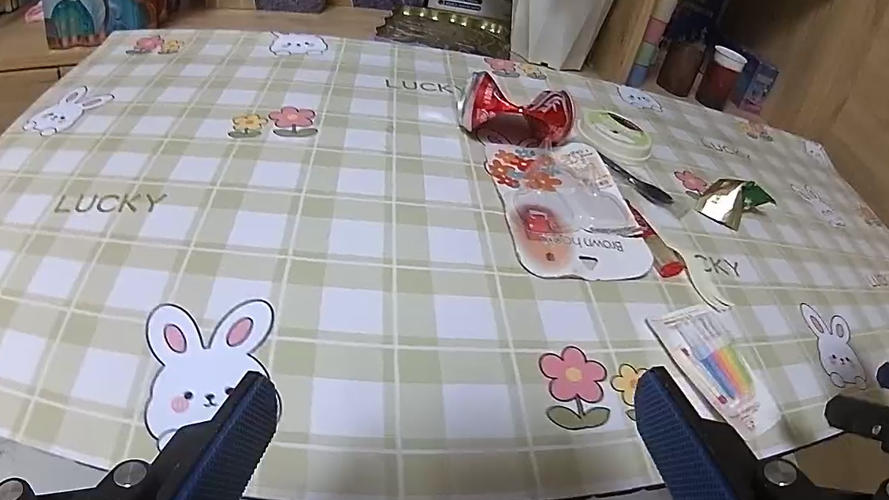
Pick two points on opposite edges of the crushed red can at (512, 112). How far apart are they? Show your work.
Real size ≈ 10.4 cm
Opposite edges: (461, 100), (573, 127)
Apparent size = sqrt((573 - 461)^2 + (127 - 100)^2) = 115 px
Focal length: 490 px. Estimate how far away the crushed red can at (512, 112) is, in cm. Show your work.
Distance = focal length * real size / apparent size = 490 * 10.4 / 115 = 44.3 cm
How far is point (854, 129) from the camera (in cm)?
70.8
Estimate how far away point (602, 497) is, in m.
0.212
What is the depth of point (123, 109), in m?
0.378
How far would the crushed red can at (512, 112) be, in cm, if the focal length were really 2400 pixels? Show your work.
Distance = focal length * real size / apparent size = 2400 * 10.4 / 115 = 217.0 cm
